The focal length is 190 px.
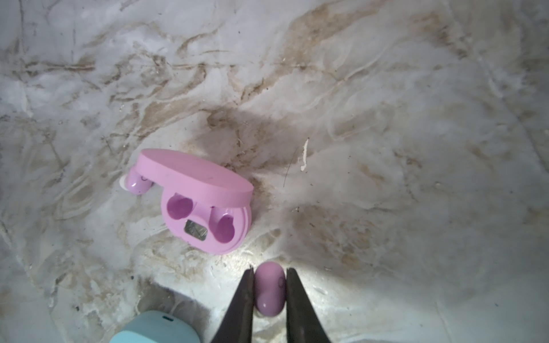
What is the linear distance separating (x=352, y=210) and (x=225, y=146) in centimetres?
9.0

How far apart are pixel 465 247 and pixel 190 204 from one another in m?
0.160

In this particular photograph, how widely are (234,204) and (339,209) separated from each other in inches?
2.63

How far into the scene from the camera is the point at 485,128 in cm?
10.1

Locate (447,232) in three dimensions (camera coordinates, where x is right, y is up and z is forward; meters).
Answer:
(0.097, -0.032, 0.105)

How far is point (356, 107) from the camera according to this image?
114 mm

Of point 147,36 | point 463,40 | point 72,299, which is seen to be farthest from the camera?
point 72,299

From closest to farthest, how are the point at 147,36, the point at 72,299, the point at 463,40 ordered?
1. the point at 463,40
2. the point at 147,36
3. the point at 72,299

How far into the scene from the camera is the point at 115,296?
0.154 m

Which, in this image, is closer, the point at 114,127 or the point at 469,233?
the point at 469,233

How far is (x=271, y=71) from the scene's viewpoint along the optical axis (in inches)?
4.90

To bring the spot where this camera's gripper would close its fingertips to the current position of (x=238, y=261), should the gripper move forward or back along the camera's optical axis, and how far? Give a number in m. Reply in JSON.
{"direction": "forward", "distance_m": 0.037}

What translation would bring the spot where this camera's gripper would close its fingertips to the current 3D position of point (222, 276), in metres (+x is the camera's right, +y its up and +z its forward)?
(-0.032, -0.019, 0.040)

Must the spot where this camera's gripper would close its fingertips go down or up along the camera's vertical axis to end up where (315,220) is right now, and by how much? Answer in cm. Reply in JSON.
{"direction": "up", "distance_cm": 2.0}

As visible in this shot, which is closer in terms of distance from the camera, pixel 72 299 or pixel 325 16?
pixel 325 16

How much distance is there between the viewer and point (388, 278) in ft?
0.367

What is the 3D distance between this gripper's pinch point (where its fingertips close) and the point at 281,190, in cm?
4.9

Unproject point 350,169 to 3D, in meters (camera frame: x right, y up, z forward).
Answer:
(0.048, 0.000, 0.115)

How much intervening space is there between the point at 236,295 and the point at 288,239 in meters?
0.055

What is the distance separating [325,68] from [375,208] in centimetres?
8.4

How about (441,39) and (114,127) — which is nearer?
(441,39)

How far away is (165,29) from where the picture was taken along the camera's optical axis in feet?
0.459

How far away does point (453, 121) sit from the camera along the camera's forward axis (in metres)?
0.104

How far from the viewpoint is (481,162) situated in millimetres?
102

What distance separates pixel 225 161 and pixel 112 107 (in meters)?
0.103

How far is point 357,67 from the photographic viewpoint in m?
0.114

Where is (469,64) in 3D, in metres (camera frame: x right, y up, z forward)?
(0.106, 0.052, 0.102)
